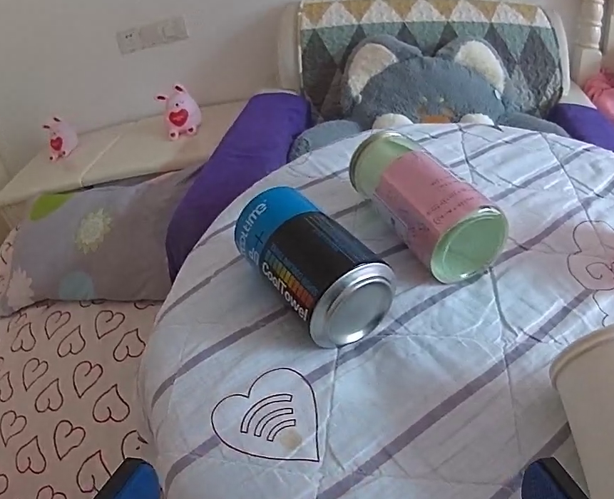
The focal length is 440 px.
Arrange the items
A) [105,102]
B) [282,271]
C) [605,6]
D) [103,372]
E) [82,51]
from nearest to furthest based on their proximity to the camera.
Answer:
[282,271]
[103,372]
[605,6]
[82,51]
[105,102]

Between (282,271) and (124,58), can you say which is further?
(124,58)

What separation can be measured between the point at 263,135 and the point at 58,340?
69.3 cm

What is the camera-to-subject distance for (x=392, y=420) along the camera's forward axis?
9.13 inches

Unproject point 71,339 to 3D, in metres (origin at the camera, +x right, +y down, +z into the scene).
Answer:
(-0.577, 0.193, 0.948)

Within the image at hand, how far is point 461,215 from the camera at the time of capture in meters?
0.278

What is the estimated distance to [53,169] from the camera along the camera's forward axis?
1346 mm

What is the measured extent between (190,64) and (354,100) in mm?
651

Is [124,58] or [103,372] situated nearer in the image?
[103,372]

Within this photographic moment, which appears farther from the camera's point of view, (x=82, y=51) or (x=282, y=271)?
(x=82, y=51)

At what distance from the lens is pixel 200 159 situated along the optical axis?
1130 mm

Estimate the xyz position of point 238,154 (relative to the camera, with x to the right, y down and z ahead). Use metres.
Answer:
(-0.134, -0.190, 0.847)

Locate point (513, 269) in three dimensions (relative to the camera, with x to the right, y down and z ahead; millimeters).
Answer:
(159, 10, 315)

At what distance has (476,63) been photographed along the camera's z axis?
91.0 centimetres

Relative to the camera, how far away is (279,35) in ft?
3.575

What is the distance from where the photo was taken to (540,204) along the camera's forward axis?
1.230ft

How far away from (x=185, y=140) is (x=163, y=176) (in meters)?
0.184

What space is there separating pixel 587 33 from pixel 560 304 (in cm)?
116.3

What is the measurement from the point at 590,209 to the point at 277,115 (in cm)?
76.0

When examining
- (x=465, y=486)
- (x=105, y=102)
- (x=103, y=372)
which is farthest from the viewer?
(x=105, y=102)

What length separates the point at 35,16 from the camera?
4.033ft

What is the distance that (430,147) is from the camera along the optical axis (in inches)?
18.71

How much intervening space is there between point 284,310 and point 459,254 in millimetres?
130
